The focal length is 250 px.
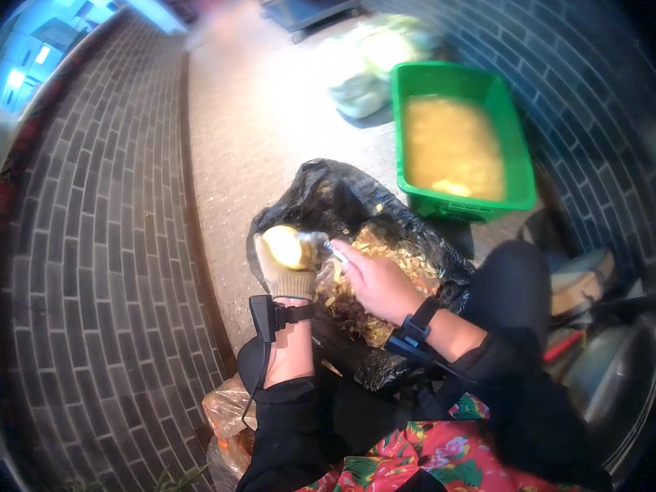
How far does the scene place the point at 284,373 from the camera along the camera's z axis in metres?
0.33

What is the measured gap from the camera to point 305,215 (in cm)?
65.4

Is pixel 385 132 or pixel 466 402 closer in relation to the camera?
pixel 466 402

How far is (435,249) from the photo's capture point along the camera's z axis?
57.1 cm

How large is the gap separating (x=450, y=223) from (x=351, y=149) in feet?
1.66

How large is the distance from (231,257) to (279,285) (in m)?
0.71

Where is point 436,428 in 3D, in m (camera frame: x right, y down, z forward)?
(0.162, 0.264, 0.270)

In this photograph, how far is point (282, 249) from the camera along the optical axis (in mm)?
422

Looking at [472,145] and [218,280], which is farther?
[218,280]

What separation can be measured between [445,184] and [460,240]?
213 mm

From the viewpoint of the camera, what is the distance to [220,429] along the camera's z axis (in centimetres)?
45.4

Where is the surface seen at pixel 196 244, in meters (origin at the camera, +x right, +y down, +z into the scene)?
(-0.586, -0.007, 1.018)

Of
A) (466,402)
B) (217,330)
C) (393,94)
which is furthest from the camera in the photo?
(217,330)

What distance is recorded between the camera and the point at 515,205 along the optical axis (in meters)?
0.53

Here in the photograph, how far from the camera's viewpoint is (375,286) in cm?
31.0

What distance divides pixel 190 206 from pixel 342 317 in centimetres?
90.8

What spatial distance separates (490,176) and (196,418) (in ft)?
3.95

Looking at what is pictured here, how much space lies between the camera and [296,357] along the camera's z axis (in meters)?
0.35

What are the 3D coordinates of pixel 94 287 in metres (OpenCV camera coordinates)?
(-0.660, 0.114, 0.475)

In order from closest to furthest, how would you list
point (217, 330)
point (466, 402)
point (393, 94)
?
point (466, 402) → point (393, 94) → point (217, 330)

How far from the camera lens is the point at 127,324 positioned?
54.0 centimetres

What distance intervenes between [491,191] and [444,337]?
0.59 metres

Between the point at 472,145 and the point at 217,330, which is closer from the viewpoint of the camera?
the point at 472,145
